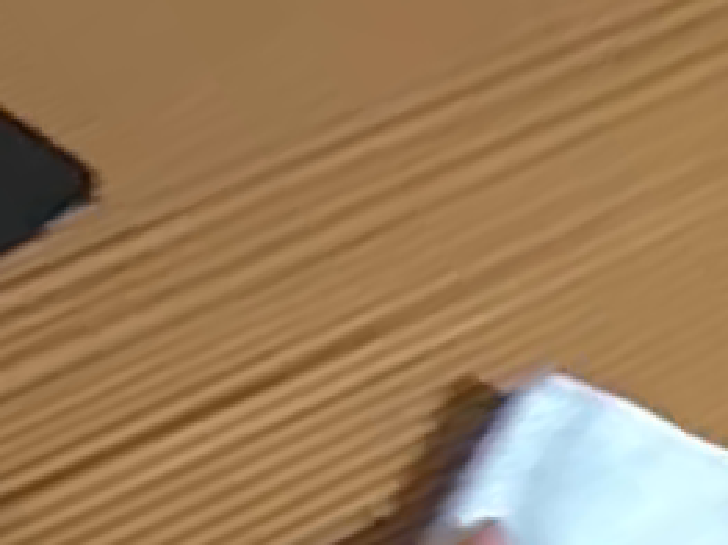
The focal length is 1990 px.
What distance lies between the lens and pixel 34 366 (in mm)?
686

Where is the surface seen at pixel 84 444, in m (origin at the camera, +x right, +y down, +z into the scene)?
(-0.094, 0.058, 0.667)

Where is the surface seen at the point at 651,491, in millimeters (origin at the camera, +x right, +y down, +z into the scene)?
(93, 72, 668)

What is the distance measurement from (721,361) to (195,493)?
21.9 centimetres

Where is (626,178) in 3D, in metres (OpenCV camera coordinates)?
(0.105, -0.037, 0.834)

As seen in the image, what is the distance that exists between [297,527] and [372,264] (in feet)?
0.43

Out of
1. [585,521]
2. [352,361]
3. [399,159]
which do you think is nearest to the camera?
[585,521]

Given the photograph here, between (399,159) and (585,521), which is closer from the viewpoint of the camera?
(585,521)

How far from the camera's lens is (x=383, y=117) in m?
0.82

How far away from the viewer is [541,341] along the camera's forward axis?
75.8cm

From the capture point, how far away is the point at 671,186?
83.7cm

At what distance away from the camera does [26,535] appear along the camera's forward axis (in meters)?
0.64

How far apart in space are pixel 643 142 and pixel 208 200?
0.640 feet

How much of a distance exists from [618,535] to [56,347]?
0.20 meters

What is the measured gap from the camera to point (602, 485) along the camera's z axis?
66.6cm

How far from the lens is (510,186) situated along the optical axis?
0.81m

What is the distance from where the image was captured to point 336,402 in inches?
27.89

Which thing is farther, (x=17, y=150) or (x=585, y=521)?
(x=17, y=150)

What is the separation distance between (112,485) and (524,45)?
12.21 inches

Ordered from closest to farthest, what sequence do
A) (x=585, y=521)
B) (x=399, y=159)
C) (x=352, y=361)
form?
(x=585, y=521) < (x=352, y=361) < (x=399, y=159)

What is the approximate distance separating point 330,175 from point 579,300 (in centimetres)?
10.6

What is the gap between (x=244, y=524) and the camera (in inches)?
26.09
